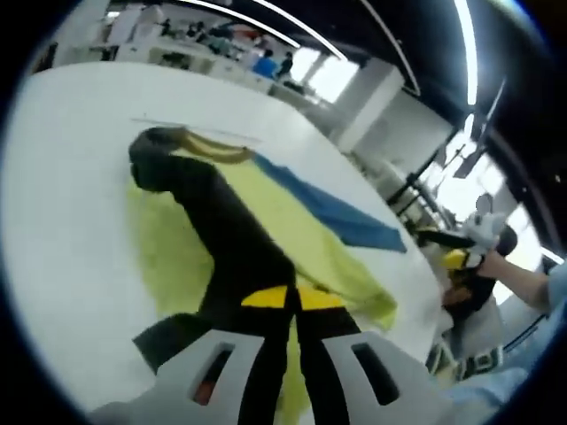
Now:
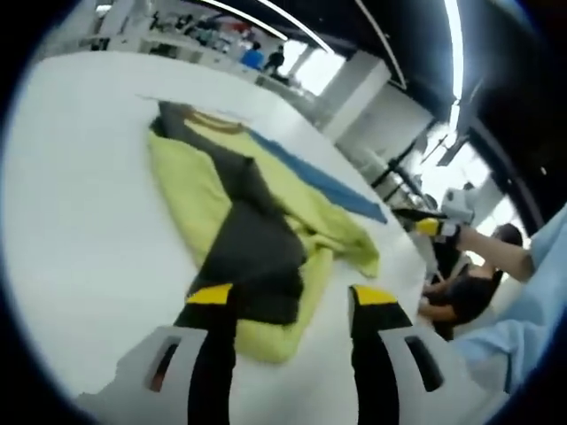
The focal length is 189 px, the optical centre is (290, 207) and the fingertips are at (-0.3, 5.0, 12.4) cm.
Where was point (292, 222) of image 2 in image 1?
[300, 284]
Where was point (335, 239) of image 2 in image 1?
[350, 297]
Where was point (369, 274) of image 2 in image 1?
[386, 326]
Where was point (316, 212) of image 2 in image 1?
[330, 263]
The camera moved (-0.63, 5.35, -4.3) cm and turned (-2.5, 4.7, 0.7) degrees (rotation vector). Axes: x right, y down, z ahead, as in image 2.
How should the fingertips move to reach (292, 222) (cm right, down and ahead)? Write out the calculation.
In image 1: (300, 284)
Lens distortion: too large to triangulate
Estimated depth: about 23.9 cm
Right of the camera = (x - centre x) * depth / focal length = (292 - 290) * 23.9 / 189 = 0.3 cm
Down from the camera = (y - centre y) * depth / focal length = (222 - 207) * 23.9 / 189 = 1.9 cm
From the fingertips = (right, down, depth) - fingertips = (0.3, 1.9, 23.9) - (-0.3, 5.0, 12.4) = (0.6, -3.1, 11.5) cm
Between the fingers? no
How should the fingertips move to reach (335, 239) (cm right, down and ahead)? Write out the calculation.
In image 1: (350, 297)
Lens distortion: too large to triangulate
Estimated depth: about 25.0 cm
Right of the camera: about 6.1 cm
Down from the camera: about 4.3 cm
From the fingertips = (right, down, depth) - fingertips = (6.1, 4.3, 25.0) - (-0.3, 5.0, 12.4) = (6.4, -0.7, 12.6) cm
Between the fingers? no
